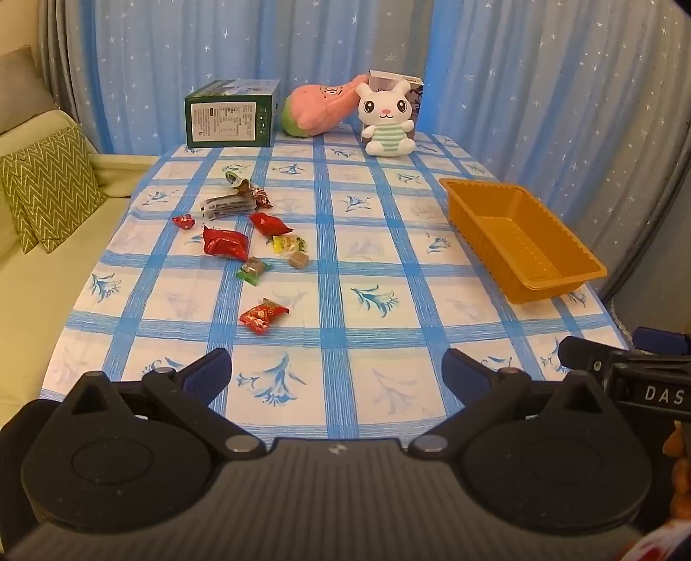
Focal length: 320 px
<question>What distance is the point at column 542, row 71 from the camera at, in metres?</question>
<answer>0.694</answer>
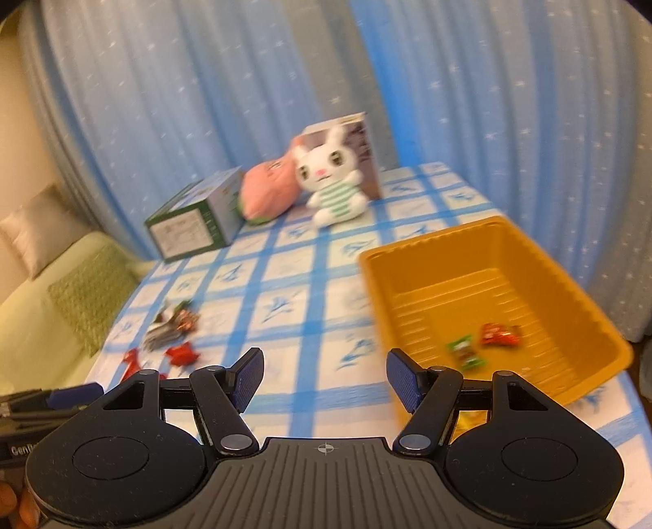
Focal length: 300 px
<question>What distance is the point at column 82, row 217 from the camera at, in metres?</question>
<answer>1.228</answer>
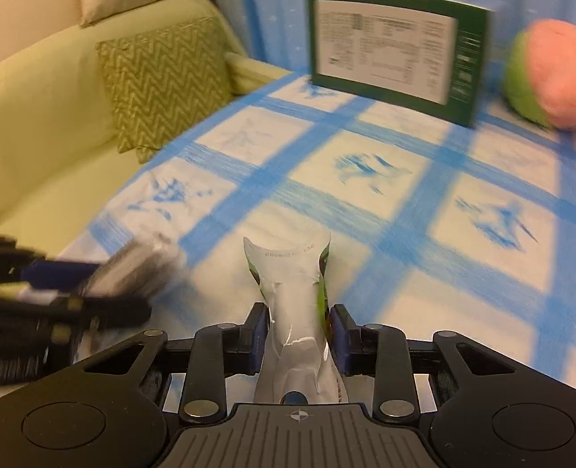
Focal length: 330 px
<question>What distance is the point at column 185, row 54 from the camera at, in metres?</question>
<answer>0.864</answer>
